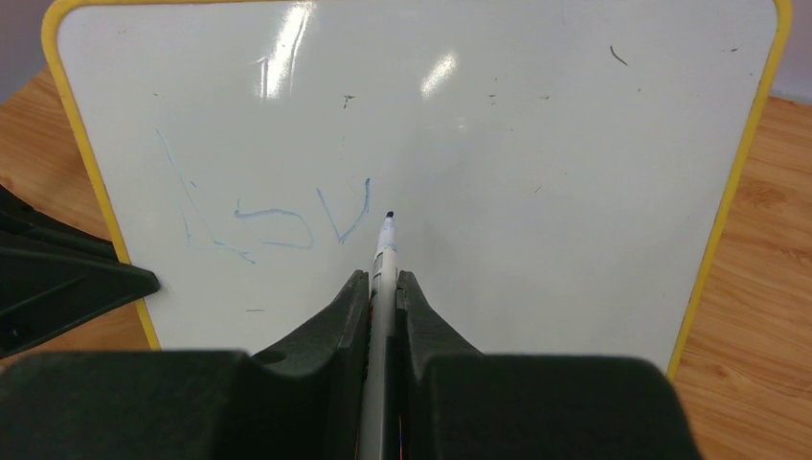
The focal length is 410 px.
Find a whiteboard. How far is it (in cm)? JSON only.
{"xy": [529, 122], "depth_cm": 20.8}
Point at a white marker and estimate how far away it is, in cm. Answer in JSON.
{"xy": [376, 425], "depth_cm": 9.5}
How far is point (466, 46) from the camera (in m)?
0.19
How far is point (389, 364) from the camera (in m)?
0.10
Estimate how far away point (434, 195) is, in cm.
22.2
